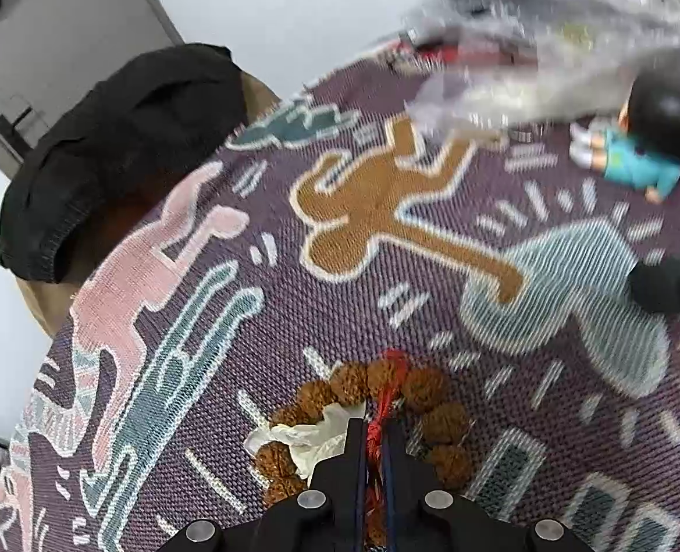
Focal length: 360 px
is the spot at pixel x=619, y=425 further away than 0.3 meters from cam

No

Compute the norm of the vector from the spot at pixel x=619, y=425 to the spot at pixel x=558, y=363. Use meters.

0.042 meters

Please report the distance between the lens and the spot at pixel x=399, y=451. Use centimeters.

9.4 centimeters

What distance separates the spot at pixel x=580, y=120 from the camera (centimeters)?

21.2 centimeters

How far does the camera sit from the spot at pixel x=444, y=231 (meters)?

0.204 meters

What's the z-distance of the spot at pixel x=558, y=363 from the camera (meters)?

0.138 meters

